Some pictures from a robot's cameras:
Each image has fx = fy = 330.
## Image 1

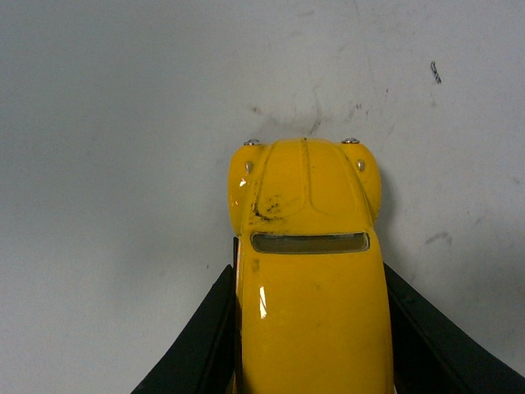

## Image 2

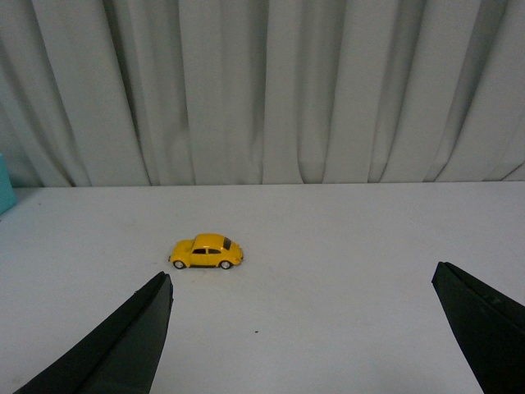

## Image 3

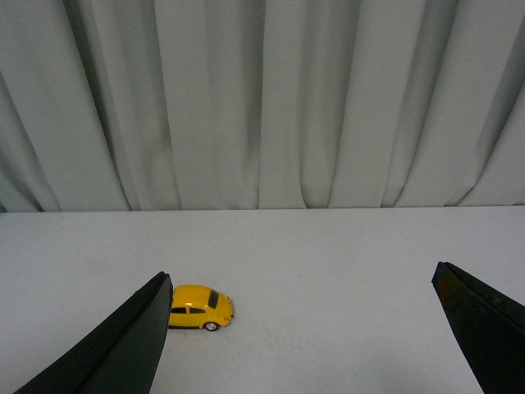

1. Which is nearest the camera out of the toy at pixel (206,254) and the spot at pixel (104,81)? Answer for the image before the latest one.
the toy at pixel (206,254)
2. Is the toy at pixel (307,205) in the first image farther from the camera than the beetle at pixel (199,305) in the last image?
no
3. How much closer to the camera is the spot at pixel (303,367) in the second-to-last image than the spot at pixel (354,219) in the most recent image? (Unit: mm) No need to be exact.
235 millimeters
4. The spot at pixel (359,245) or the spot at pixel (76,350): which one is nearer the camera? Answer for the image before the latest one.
the spot at pixel (76,350)
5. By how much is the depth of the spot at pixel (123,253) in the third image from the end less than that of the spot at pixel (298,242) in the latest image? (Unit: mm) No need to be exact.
417 millimeters
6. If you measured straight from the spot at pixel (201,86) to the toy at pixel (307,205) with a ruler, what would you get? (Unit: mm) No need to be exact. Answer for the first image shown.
about 74 millimeters
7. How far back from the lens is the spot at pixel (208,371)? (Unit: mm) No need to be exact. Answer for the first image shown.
about 63 millimeters
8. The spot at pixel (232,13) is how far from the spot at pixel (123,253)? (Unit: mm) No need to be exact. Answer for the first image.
about 108 millimeters
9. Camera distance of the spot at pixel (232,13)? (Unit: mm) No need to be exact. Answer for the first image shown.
about 139 millimeters
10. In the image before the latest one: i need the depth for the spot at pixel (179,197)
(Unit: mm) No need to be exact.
about 655 millimeters
